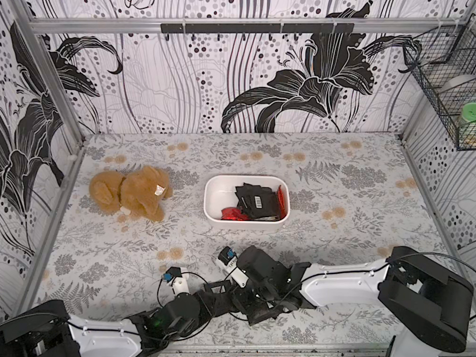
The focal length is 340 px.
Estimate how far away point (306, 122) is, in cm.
123.7
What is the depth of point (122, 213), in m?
1.03
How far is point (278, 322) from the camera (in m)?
0.84
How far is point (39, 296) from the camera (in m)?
0.88
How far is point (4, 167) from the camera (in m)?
0.86
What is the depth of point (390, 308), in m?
0.48
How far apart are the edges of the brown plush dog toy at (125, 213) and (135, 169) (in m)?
0.13
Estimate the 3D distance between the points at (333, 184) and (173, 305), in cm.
65.6
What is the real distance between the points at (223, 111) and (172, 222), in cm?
42.7
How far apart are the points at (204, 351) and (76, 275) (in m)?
0.39
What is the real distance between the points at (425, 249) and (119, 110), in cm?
104.2
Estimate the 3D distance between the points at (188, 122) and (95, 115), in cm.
32.3
